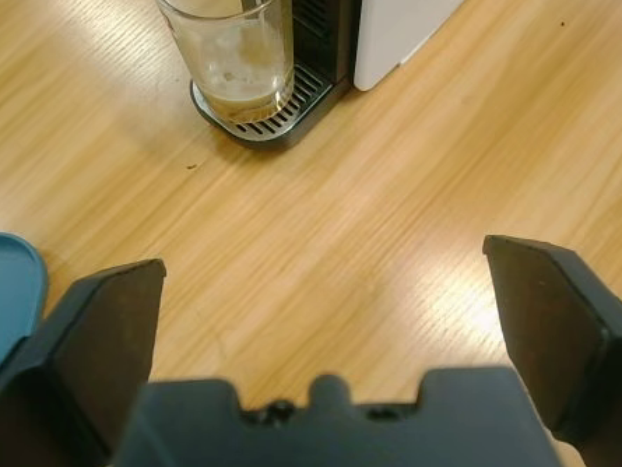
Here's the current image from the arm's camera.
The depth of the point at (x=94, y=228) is 29.5 centimetres.
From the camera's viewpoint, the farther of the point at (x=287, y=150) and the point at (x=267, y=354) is the point at (x=287, y=150).
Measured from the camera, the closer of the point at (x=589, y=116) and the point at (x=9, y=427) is the point at (x=9, y=427).
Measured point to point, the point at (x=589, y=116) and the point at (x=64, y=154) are 39.0 centimetres apart.
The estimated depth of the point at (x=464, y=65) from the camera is 34.0 centimetres.
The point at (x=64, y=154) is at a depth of 31.6 centimetres.
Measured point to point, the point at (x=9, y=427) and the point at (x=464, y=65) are 36.1 centimetres apart.
